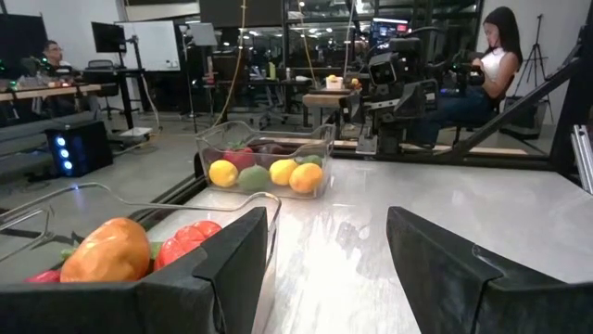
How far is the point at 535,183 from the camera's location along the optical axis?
60.3 cm

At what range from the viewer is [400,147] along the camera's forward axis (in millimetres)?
734

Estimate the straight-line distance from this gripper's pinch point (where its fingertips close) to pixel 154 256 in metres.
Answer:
0.243

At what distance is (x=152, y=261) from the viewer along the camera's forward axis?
0.285m

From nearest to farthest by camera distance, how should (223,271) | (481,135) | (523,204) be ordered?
(223,271) < (523,204) < (481,135)

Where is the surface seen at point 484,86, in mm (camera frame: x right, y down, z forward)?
(1317, -592, 2122)

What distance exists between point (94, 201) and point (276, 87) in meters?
3.026

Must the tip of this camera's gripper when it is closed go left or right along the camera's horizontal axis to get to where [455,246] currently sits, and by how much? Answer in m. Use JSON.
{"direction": "right", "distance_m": 0.028}

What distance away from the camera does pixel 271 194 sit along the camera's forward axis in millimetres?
566

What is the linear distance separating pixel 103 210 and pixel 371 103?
95.37 inches

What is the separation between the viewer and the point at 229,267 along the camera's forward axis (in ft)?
0.217

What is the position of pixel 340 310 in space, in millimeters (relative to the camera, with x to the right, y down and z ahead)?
(42, 145, 308)

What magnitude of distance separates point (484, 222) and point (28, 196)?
3352mm

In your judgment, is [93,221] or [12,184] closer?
[93,221]

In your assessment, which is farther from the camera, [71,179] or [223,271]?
[71,179]

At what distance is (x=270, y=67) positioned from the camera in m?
4.312

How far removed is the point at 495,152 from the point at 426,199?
13.93 inches

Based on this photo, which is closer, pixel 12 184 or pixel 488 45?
pixel 488 45

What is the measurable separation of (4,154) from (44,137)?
1.116 feet

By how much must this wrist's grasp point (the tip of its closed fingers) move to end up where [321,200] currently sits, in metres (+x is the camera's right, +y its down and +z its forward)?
(0.030, 0.037, 0.434)

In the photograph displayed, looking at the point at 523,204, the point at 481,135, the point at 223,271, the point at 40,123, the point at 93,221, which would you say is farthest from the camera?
the point at 40,123

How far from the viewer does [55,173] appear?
296.0 cm

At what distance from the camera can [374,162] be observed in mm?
733

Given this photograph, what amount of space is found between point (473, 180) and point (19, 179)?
382.9 centimetres

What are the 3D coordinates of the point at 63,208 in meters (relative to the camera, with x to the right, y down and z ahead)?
(-1.842, 0.300, 2.315)

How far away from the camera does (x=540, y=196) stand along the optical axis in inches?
21.54

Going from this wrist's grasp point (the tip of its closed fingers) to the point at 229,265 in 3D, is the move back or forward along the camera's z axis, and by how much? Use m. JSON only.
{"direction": "back", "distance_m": 0.043}
